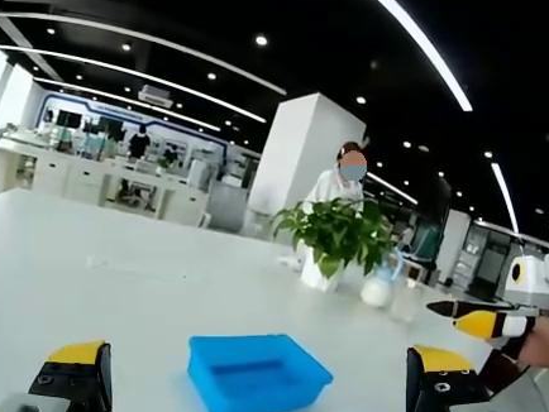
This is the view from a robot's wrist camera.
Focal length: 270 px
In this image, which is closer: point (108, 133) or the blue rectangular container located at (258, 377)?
the blue rectangular container located at (258, 377)

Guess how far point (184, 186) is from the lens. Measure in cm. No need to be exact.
269 cm

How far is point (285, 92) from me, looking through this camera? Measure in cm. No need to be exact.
347 cm

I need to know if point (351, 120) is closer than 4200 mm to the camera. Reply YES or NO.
YES

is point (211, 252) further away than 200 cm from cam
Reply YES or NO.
NO

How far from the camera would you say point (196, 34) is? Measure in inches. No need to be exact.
101 in

